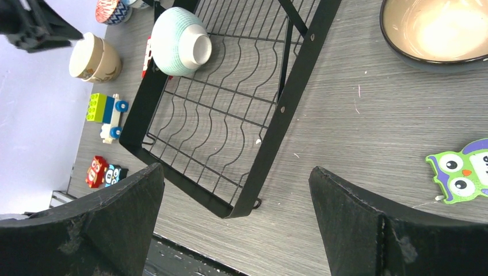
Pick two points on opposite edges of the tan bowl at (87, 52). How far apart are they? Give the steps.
Physical size ≈ 10.9 cm
Opposite edges: (75, 77), (96, 36)
Size in the image = √((96 − 75)² + (77 − 36)²) = 46 px
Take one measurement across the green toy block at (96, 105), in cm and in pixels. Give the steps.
Physical size ≈ 6.4 cm
Opposite edges: (93, 121), (99, 93)
Size in the image = √((99 − 93)² + (121 − 93)²) = 29 px
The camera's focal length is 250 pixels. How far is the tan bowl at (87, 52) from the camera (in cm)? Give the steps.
Distance from the camera = focal length × physical size ÷ size in the image = 250 × 10.9 ÷ 46 = 59.2 cm
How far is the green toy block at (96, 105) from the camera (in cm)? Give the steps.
Distance from the camera = focal length × physical size ÷ size in the image = 250 × 6.4 ÷ 29 = 55.2 cm
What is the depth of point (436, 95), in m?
0.264
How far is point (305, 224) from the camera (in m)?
0.317
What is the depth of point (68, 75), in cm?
74.0
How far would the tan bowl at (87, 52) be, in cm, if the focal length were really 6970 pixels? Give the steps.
Distance from the camera = focal length × physical size ÷ size in the image = 6970 × 10.9 ÷ 46 = 1651.6 cm
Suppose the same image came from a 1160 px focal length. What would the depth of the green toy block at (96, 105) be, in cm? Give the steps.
Distance from the camera = focal length × physical size ÷ size in the image = 1160 × 6.4 ÷ 29 = 256.0 cm
